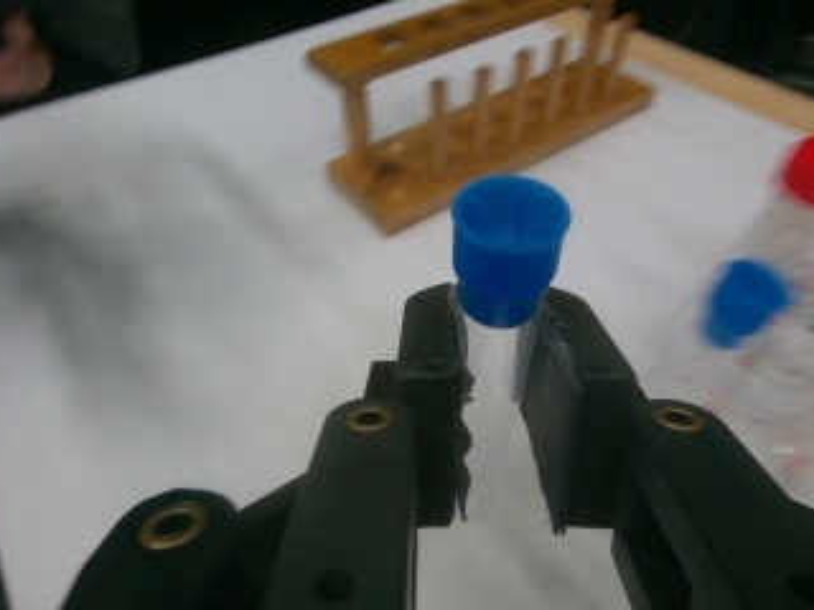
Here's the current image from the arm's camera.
Camera-to-blue cap range?
1: 0.035m
2: 0.177m
3: 0.060m
4: 0.103m
-> 3
I need the width of the blue cap.
-> 0.012m.
how long is the blue cap
-> 0.019m.
